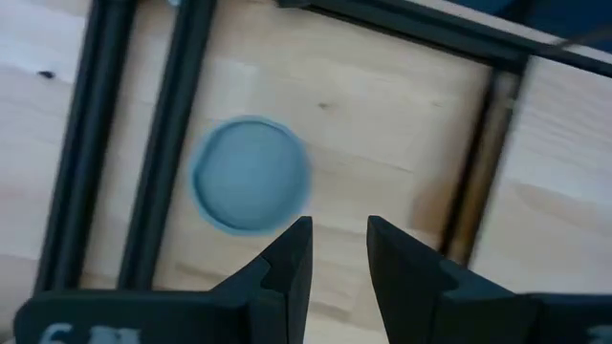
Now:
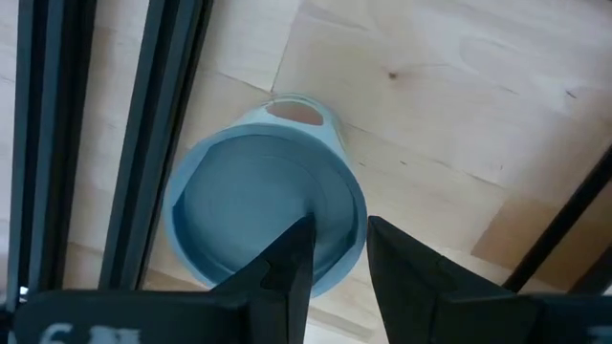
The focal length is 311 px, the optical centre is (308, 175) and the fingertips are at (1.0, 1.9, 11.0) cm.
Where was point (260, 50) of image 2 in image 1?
[233, 99]
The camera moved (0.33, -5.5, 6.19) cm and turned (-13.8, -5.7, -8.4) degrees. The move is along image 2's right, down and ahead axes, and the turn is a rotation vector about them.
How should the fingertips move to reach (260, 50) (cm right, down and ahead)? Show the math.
In image 1: (233, 99)
Lens distortion: small
Without the rotation = (233, 99) rotated by (13.8, 5.7, 8.4) degrees = (278, 6)
Disparity in y = 6 - 50 = -44 px
Pixels from centre = 6 - 175 = -169 px
Depth = (focal length · move down - pixels from centre · move ahead) / disparity = (311 · (-5.5) - (-169) · 6.19) / (-44) = (-1710.5 - (-1046.11)) / (-44) = -664.39 / (-44) = 15.1 cm
Right of the camera = (x - centre x) · depth / focal length = (260 - 308) · 15.1 / 311 = -2.3 cm
Down from the camera = (y - centre y) · depth / focal length = (50 - 175) · 15.1 / 311 = -6.1 cm
From the fingertips = (right, down, depth) - fingertips = (-2.3, -6.1, 15.1) - (1.0, 1.9, 11.0) = (-3.3, -8.0, 4.1) cm
Between the fingers? no
